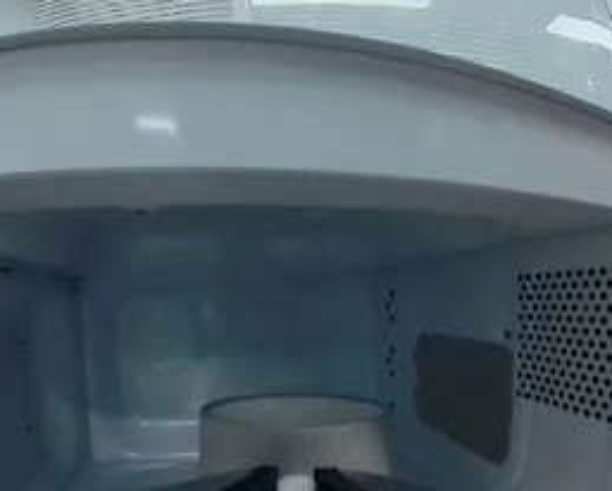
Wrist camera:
### Which object, the surface at (179,84) or the surface at (34,439), has more distance to the camera? Use a full sentence.
Of the surface at (179,84) and the surface at (34,439), the one farther from the camera is the surface at (34,439).

### How far is the surface at (239,67) from where the picture was taken? Roughly is fine. Use a full sentence.
From the viewpoint of this photo, the surface at (239,67) is 7 centimeters away.

### What's the spatial distance between the surface at (41,89) and the surface at (34,439)? Roughly is fine. Use a full sentence.
The real-world distance between the surface at (41,89) and the surface at (34,439) is approximately 25 centimeters.

### Can you measure the surface at (329,191) to the surface at (239,67)? Roughly is fine. Use a full sentence.
The straight-line distance between the surface at (329,191) and the surface at (239,67) is 4 centimeters.

### What's the distance from my viewpoint to the surface at (41,89)? Roughly is fine. Use a full sentence.
The range from the camera to the surface at (41,89) is 6 centimeters.

